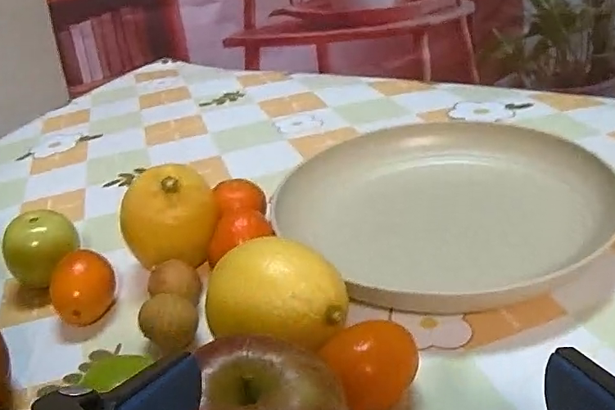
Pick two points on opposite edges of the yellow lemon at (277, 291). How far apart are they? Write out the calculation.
Physical span ≈ 5.9 cm
Edges: (208, 281), (349, 302)
Span in the image = √((349 − 208)² + (302 − 281)²) = 143 px
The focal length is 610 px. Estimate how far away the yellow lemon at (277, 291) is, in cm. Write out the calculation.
Distance = focal length × physical span ÷ span in the image = 610 × 5.9 ÷ 143 = 25.2 cm
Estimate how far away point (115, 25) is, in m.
0.91
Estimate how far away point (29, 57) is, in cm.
114.8
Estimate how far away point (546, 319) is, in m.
0.28
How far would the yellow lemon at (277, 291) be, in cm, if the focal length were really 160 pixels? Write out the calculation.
Distance = focal length × physical span ÷ span in the image = 160 × 5.9 ÷ 143 = 6.6 cm
